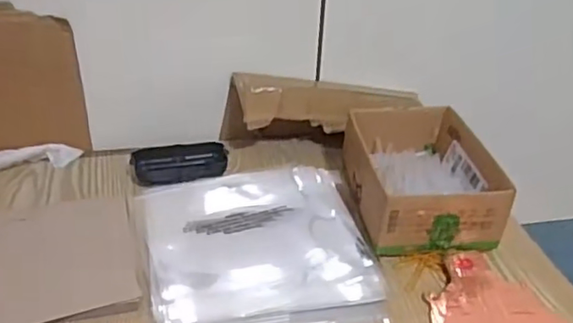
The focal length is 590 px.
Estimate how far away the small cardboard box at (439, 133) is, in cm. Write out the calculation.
Endpoints: (347, 182), (512, 183)
Physical size ≈ 17.5 cm
Size in the image = √((512 - 347)² + (183 - 182)²) = 165 px
Distance = focal length · physical size / size in the image = 590 · 17.5 / 165 = 62.6 cm
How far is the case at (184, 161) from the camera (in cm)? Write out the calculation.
Endpoints: (133, 169), (228, 158)
Physical size ≈ 11.3 cm
Size in the image = √((228 - 133)² + (169 - 158)²) = 96 px
Distance = focal length · physical size / size in the image = 590 · 11.3 / 96 = 69.4 cm
